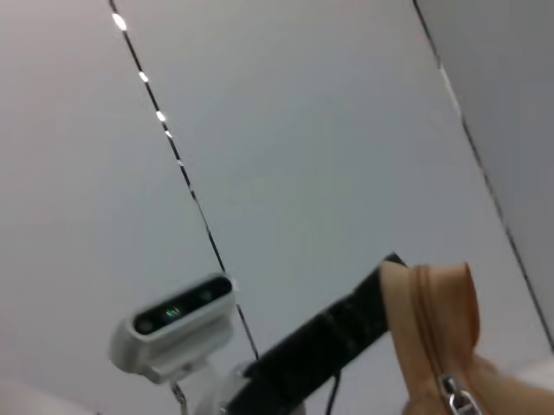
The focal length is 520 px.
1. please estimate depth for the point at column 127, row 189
about 73.5 centimeters
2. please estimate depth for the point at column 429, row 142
about 78.6 centimeters
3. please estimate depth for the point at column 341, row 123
about 77.1 centimeters
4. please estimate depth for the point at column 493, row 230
about 79.7 centimeters
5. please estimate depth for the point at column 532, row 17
about 61.6 centimeters
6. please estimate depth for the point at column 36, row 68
about 72.2 centimeters
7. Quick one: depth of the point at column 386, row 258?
about 77.7 centimeters
